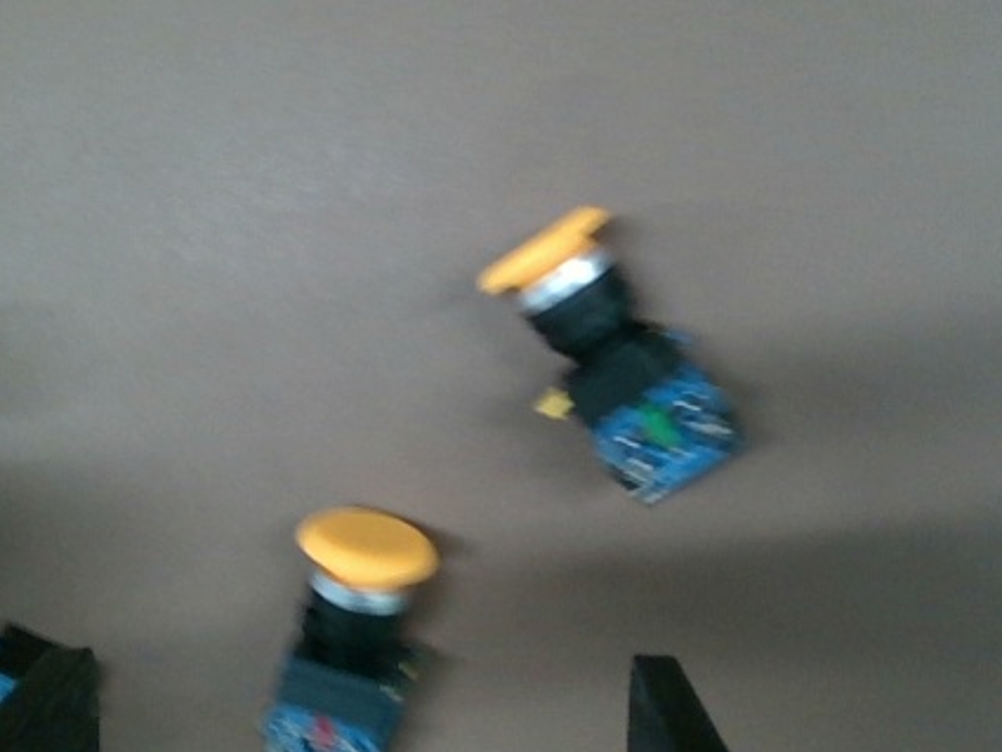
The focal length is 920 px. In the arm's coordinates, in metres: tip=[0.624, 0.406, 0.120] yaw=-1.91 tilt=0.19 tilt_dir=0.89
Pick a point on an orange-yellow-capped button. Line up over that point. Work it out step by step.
Orange-yellow-capped button: pixel (366, 550)
Spot straight below the gripper: (464, 516)
Gap right in the picture ≈ -0.025 m
Gap up in the picture ≈ -0.005 m
Picture right, in the arm's axes = (cos(yaw), sin(yaw)) = (cos(-1.91), sin(-1.91)) = (-0.333, -0.943)
Picture up, in the arm's axes = (-sin(yaw), cos(yaw)) = (0.943, -0.333)
Move = gap right × picture right + gap up × picture up = -0.025 × (-0.333, -0.943) + (-0.005) × (0.943, -0.333) = (0.004, 0.025) m
Goal = tip + move = (0.624, 0.406) + (0.004, 0.025) = (0.628, 0.431) m
Distance to move = √(0.004² + 0.025²) = 0.025 m
Lined up before the move (within 0.02 m)? 0.025 ≥ 0.02, so no
